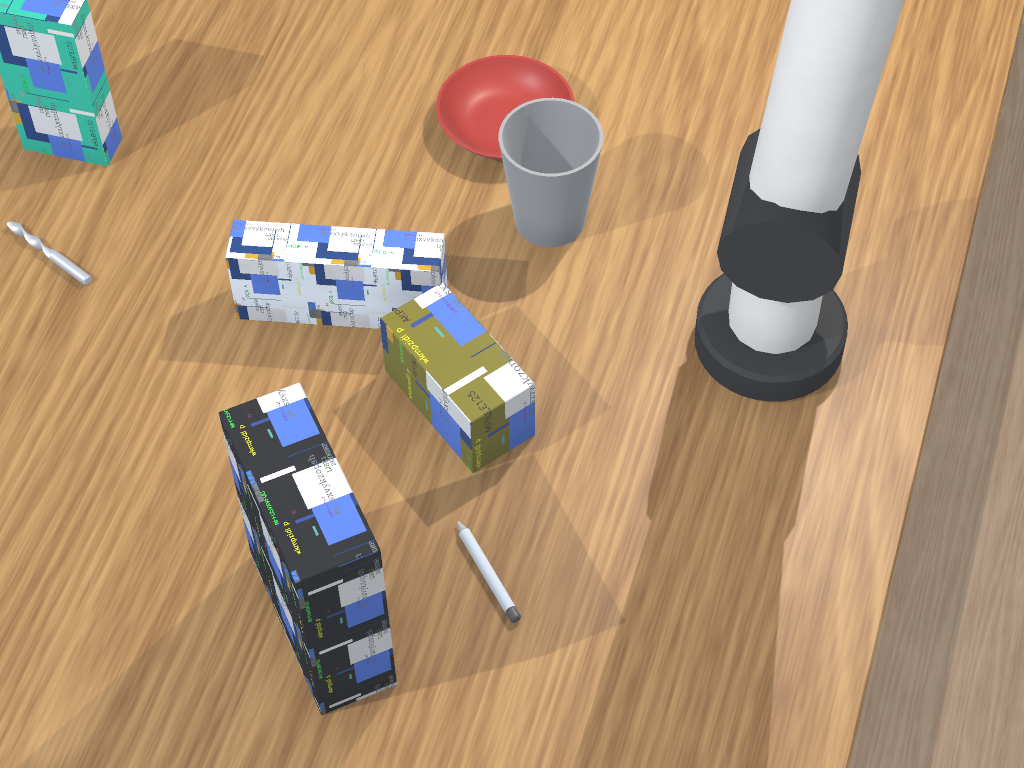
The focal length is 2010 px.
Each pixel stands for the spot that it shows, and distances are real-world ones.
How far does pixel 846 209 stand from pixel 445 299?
0.33 m

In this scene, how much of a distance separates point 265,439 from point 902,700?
1179mm

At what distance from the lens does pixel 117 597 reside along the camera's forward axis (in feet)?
5.12

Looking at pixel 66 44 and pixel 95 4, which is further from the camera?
pixel 95 4

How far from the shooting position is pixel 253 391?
5.474 ft

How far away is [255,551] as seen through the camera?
5.020ft

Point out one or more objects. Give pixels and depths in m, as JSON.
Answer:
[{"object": "box", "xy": [329, 271], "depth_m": 1.644}]

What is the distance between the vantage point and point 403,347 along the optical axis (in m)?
1.60

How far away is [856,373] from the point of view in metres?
1.67

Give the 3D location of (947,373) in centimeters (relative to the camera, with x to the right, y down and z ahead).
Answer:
(56.3, -1.4, 260.6)

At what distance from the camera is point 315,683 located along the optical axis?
145.6 centimetres

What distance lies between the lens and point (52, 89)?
5.707 feet

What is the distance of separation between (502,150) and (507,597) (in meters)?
0.38

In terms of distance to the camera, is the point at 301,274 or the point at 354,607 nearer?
the point at 354,607

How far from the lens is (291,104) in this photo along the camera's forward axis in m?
1.85

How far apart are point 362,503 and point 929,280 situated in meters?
0.53

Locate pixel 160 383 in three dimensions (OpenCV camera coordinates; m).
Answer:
(-0.292, 0.000, 1.674)

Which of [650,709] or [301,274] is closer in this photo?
[650,709]
